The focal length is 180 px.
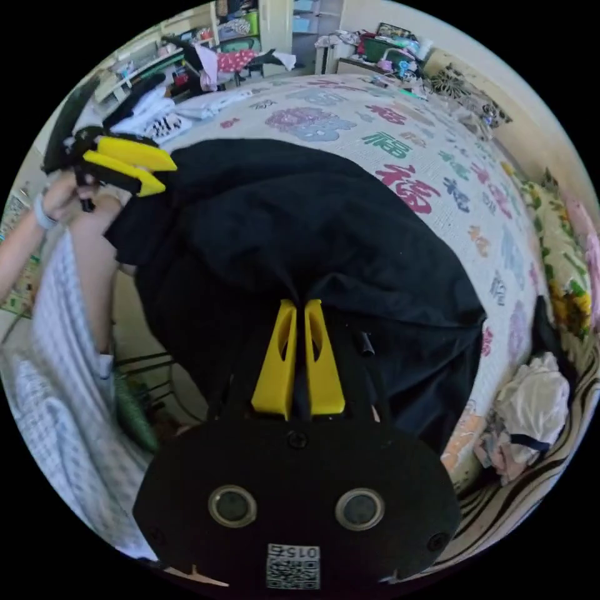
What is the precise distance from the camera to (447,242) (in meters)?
0.19

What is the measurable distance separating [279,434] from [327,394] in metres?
0.03

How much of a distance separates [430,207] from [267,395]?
0.30 metres

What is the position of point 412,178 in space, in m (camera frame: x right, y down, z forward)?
(0.179, -0.203, 0.204)

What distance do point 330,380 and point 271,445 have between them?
34 millimetres

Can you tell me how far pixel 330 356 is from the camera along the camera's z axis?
3.04 inches

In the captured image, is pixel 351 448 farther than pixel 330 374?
No

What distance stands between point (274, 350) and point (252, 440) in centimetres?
4.3

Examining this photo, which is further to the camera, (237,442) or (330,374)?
(330,374)

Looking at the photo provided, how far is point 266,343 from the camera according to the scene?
8.5 cm

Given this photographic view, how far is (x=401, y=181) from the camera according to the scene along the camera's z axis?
0.20 m

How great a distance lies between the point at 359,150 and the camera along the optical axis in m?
0.21

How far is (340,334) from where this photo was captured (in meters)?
0.09

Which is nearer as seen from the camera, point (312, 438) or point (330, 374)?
point (312, 438)

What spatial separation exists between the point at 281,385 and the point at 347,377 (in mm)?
27

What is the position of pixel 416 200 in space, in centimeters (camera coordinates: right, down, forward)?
(16.8, -15.3, 19.6)

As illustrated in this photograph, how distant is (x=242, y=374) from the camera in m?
0.07

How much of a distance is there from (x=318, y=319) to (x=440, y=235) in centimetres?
23.1

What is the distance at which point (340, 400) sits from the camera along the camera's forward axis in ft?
0.20

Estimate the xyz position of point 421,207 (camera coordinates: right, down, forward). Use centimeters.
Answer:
(17.4, -14.1, 19.5)

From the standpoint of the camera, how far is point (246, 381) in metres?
0.07
